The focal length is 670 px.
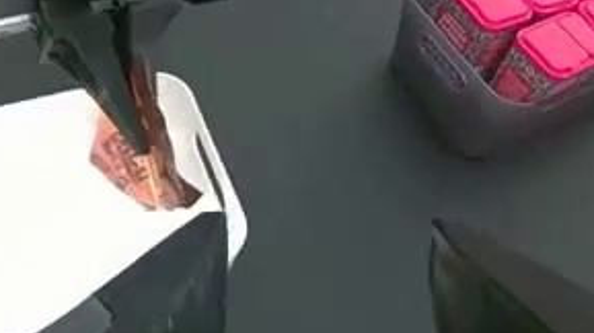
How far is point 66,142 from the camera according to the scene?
426 mm

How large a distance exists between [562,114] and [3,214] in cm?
41.2

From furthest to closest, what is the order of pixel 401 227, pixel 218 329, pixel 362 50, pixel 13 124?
pixel 362 50 → pixel 401 227 → pixel 13 124 → pixel 218 329

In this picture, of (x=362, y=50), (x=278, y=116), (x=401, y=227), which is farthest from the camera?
(x=362, y=50)

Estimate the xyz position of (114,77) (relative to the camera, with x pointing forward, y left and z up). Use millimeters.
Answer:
(333, 93, 46)

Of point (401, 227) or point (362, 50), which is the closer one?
point (401, 227)

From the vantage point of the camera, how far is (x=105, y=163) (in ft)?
1.26

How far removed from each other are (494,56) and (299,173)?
0.582 ft

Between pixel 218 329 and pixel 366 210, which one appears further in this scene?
pixel 366 210

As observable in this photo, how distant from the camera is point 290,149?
1.660 ft

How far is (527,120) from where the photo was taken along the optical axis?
0.48 meters

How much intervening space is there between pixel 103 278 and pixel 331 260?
15.2 centimetres

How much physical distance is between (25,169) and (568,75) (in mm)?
377

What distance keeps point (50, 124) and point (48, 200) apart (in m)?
0.05

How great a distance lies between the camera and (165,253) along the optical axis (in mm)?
87

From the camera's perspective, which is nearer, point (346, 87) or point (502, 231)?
point (502, 231)

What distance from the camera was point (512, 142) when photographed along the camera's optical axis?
0.52m

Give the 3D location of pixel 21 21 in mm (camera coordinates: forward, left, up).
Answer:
(316, 135, 71)

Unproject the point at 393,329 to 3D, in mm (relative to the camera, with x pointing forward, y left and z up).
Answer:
(443, -62, -106)

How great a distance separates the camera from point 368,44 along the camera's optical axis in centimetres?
57.7

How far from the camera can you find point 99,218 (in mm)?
424

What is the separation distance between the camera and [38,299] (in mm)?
395

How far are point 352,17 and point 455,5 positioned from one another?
111 mm
